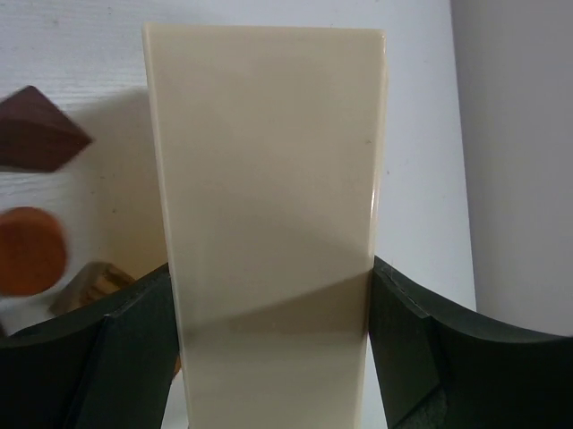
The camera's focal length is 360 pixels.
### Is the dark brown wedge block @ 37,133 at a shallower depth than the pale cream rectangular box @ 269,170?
No

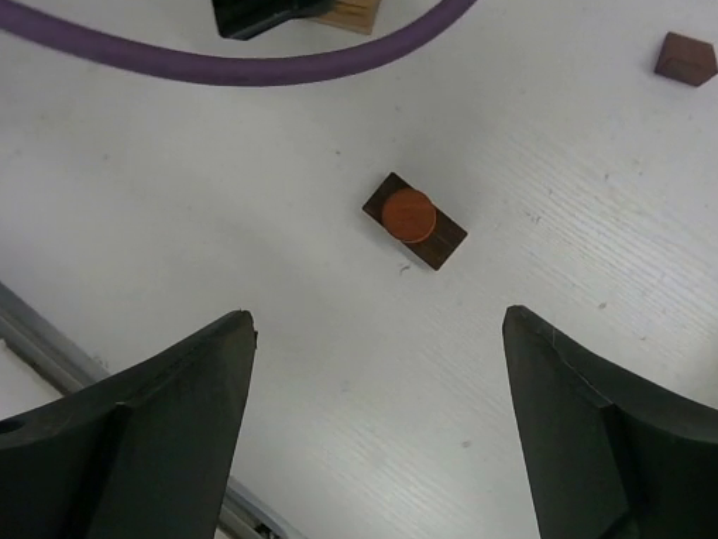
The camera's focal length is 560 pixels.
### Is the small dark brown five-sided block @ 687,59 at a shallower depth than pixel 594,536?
No

